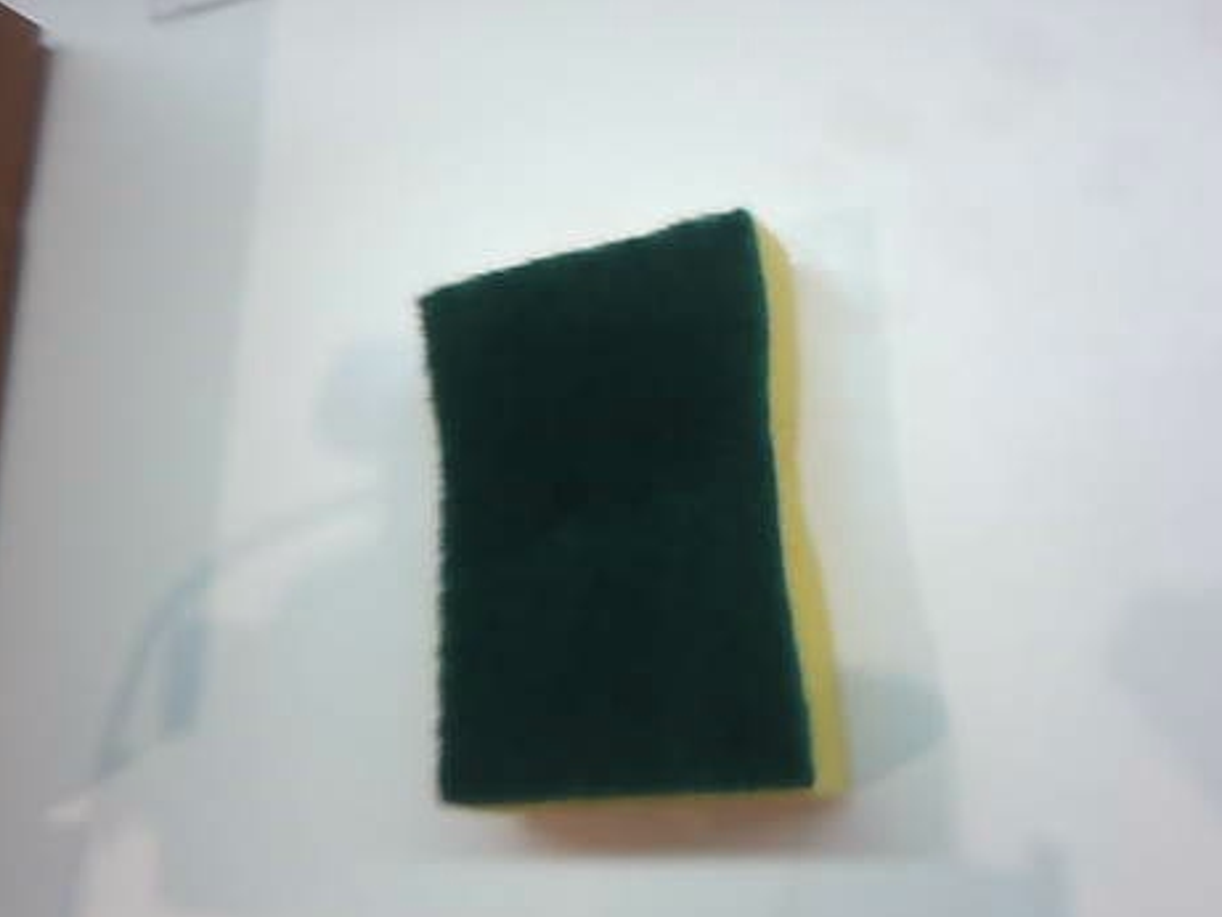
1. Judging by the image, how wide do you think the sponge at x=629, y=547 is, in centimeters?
6.8 cm
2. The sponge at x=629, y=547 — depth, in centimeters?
21.6 cm
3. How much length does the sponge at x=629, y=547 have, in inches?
4.0 in
